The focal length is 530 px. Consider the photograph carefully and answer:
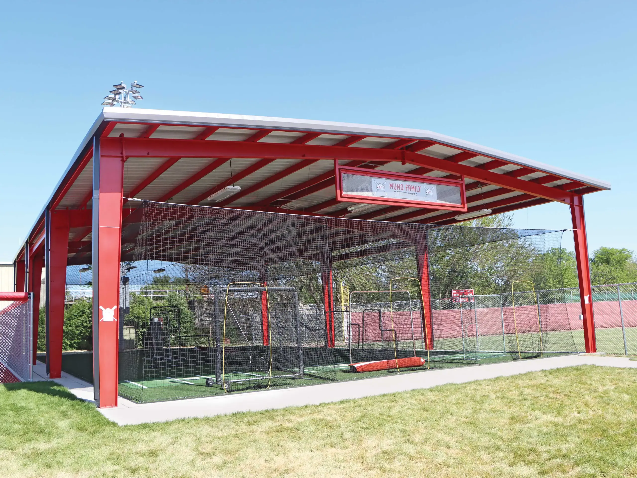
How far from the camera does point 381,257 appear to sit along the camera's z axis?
1308cm

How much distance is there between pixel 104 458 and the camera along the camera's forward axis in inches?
204

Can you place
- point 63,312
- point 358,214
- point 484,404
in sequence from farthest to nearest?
1. point 358,214
2. point 63,312
3. point 484,404

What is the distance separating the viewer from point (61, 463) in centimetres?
507

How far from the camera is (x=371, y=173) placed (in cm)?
1084

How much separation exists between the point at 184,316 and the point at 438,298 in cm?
671

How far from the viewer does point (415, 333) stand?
15922 millimetres

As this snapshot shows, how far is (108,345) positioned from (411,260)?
7.25 meters

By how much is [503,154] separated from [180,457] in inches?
382

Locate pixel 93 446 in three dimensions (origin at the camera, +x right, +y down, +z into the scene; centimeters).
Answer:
(-239, 221, 561)

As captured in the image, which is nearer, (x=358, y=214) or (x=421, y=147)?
(x=421, y=147)

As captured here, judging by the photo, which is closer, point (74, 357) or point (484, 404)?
point (484, 404)

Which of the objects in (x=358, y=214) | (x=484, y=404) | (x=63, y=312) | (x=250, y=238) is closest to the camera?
(x=484, y=404)

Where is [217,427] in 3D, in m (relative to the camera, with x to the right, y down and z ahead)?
(-1.22, 2.28, 6.38)

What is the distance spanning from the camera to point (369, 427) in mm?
6270

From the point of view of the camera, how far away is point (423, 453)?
5.17 metres

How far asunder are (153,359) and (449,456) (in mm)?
9883

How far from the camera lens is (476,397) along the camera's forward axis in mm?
7980

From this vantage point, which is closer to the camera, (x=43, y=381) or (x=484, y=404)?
(x=484, y=404)

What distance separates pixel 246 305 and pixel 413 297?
6.53 metres

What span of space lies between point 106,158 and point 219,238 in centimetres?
234

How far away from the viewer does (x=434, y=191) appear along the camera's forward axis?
11.7 metres

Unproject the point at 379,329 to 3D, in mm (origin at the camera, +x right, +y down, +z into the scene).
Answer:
(1615, 2379, 13898)
